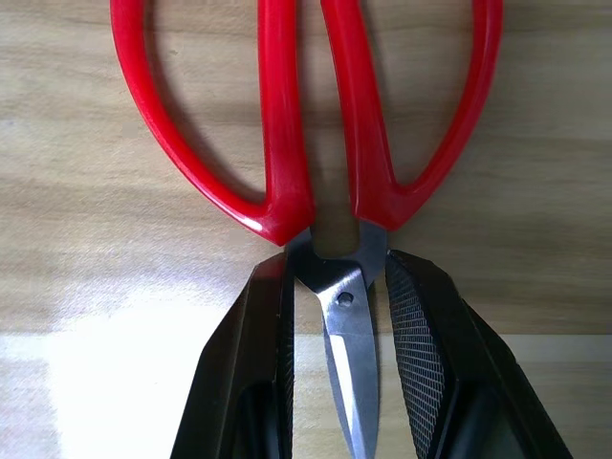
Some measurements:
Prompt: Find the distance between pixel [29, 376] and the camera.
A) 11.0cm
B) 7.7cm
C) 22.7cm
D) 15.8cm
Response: A

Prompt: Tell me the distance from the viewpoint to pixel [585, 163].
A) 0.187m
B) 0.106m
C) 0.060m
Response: B

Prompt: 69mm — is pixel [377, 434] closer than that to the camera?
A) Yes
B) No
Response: B

